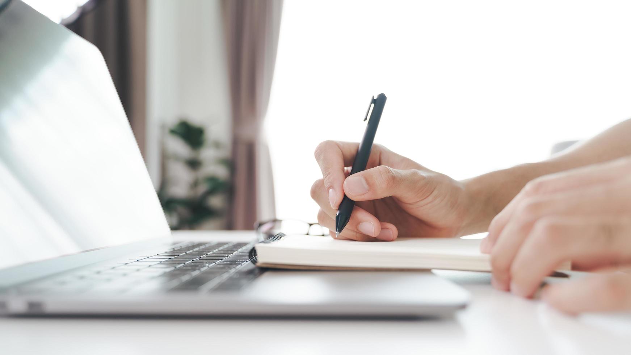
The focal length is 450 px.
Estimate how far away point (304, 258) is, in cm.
27.3
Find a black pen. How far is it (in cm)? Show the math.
Position in the image: (361, 158)
Endpoints: (336, 236), (382, 93)
Apparent size = sqrt((382 - 336)^2 + (236 - 93)^2) = 150 px
Physical size: about 14.2 cm
Distance = focal length * physical size / apparent size = 450 * 14.2 / 150 = 42.6 cm
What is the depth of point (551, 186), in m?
0.261
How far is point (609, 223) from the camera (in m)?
0.225
